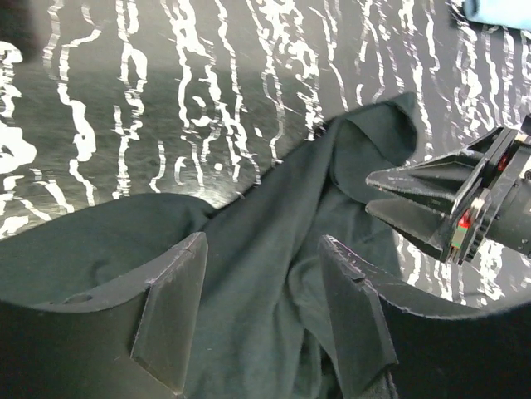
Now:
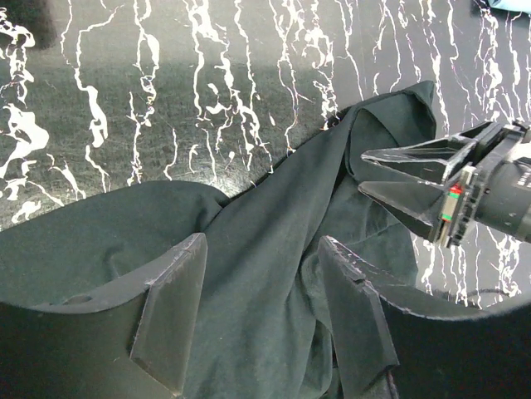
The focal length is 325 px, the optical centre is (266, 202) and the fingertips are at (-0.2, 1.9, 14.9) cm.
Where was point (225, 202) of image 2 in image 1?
[212, 214]
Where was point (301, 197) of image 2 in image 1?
[287, 207]
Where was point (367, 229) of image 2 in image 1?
[352, 238]
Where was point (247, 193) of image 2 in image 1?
[234, 204]
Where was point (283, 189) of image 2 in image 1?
[270, 200]
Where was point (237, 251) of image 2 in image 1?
[225, 262]
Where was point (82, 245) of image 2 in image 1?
[69, 259]
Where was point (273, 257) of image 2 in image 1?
[260, 267]
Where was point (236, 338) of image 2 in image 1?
[224, 349]
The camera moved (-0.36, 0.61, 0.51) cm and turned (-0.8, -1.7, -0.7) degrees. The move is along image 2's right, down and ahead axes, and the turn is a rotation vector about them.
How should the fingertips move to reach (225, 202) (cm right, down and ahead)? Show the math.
In image 1: (212, 214)
Lens distortion: small
Corrected for the turn = (212, 214) rotated by (0.8, 1.7, 0.7) degrees = (222, 209)
Parallax in y = 209 - 202 = 7 px, too small to triangulate
Depth ~ 32.5 cm
Right of the camera = (x - centre x) * depth / focal length = (225 - 266) * 32.5 / 325 = -4.1 cm
Down from the camera = (y - centre y) * depth / focal length = (202 - 202) * 32.5 / 325 = 0.0 cm
Offset = (right, down, depth) - fingertips = (-4.1, 0.0, 32.5) - (-0.2, 1.9, 14.9) = (-3.9, -1.9, 17.6) cm
Between the fingers? no
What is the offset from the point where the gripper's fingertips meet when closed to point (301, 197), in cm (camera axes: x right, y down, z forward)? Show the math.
In image 1: (287, 207)
Lens distortion: small
Corrected for the turn = (287, 207) rotated by (0.8, 1.7, 0.7) degrees = (297, 203)
Parallax in y = 203 - 197 = 6 px, too small to triangulate
Depth ~ 30.4 cm
Right of the camera = (x - centre x) * depth / focal length = (301 - 266) * 30.4 / 325 = 3.3 cm
Down from the camera = (y - centre y) * depth / focal length = (197 - 202) * 30.4 / 325 = -0.5 cm
Offset = (right, down, depth) - fingertips = (3.3, -0.5, 30.4) - (-0.2, 1.9, 14.9) = (3.5, -2.4, 15.5) cm
Between the fingers? no
